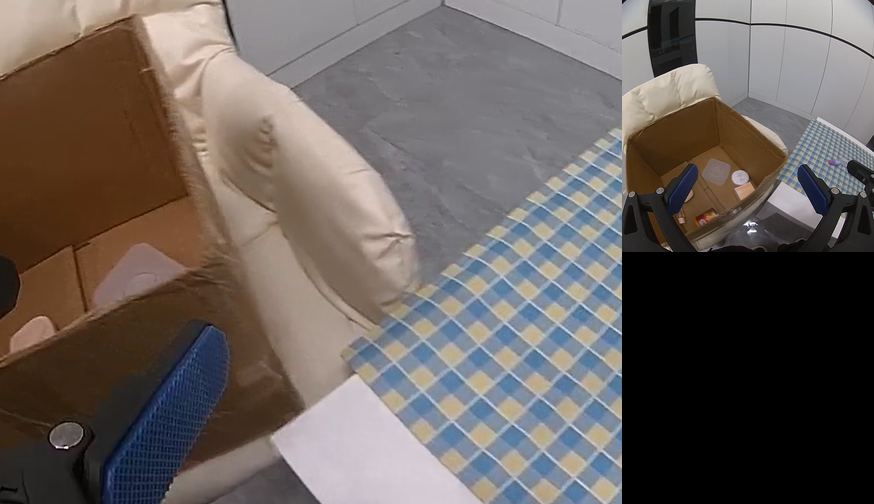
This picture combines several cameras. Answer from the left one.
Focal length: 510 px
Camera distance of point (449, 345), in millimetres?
359

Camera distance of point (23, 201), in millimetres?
457

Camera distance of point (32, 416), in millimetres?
242

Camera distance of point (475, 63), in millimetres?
1285

